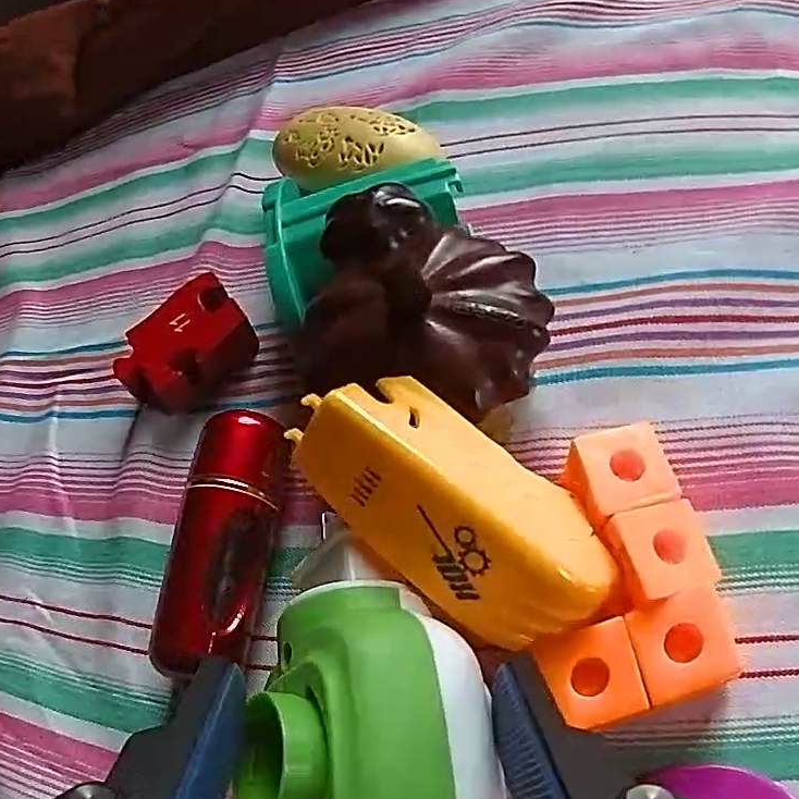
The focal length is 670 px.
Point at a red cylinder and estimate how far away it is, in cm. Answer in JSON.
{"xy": [218, 562], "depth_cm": 16.4}
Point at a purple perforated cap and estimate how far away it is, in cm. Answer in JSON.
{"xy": [733, 798], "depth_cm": 11.0}
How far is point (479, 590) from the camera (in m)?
0.124
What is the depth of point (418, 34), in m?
0.263
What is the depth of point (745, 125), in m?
0.183
